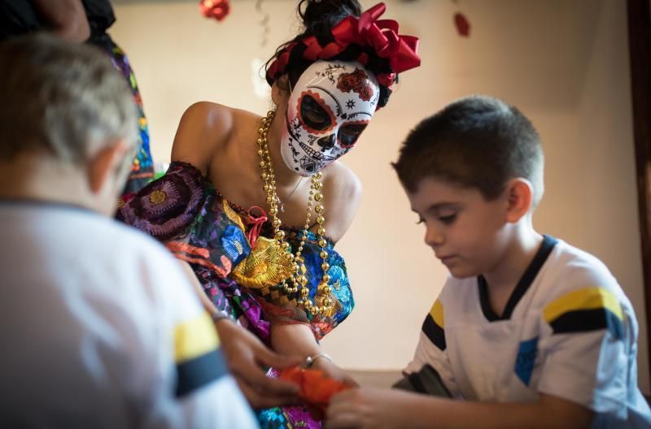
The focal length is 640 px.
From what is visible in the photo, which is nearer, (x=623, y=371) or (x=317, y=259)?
(x=623, y=371)

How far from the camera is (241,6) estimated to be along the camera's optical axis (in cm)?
273

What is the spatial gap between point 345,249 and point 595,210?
101 cm

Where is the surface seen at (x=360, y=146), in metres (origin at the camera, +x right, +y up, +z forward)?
(0.15, 0.29, 2.71)

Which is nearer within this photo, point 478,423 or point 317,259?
point 478,423

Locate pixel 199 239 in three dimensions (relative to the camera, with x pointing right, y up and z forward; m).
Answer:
(-0.24, -0.05, 1.22)

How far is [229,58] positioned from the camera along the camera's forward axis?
2.76 meters

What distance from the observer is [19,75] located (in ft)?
2.06

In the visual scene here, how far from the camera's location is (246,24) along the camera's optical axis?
274 centimetres

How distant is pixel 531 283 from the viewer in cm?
92

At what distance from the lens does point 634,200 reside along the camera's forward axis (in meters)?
2.35

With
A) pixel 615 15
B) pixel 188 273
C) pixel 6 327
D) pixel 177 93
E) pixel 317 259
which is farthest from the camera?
pixel 177 93

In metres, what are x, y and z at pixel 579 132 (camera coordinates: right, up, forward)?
(1.02, 0.33, 2.55)

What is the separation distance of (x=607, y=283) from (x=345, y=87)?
65 cm

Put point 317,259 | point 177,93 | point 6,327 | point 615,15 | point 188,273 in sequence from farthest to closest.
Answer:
point 177,93 → point 615,15 → point 317,259 → point 188,273 → point 6,327

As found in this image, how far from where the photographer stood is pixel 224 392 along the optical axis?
2.04ft

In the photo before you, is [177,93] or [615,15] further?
[177,93]

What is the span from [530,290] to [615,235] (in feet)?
5.48

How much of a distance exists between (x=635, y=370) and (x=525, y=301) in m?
0.20

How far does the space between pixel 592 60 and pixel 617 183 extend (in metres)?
0.50

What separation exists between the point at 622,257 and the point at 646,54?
0.74 meters

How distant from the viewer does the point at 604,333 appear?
822 millimetres

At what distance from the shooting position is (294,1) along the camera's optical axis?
2699mm
